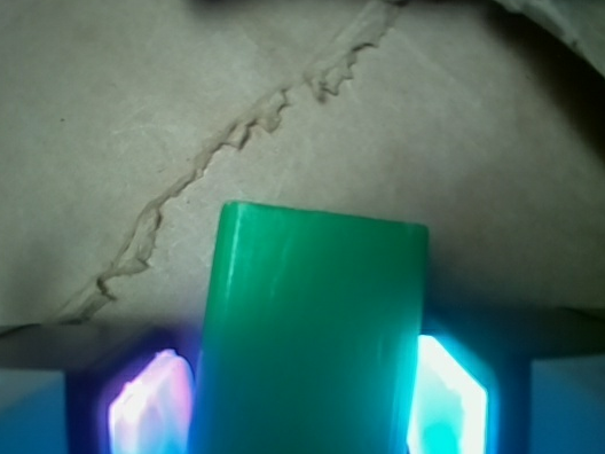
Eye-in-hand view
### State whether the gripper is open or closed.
Open, with something between its jaws

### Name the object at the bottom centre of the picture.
A green block

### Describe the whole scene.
A glossy green block sits between the gripper's jaws at the bottom of the view, with bright glowing patches on either side of it. Behind it is a plain greyish-beige surface with a ragged crease or tear running diagonally across it. Part of a pale object shows in the top right corner.

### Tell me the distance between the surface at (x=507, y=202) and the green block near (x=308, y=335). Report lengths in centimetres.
4.2

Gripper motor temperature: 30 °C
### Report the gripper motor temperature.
30 °C

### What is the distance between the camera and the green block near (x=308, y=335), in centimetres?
5.2

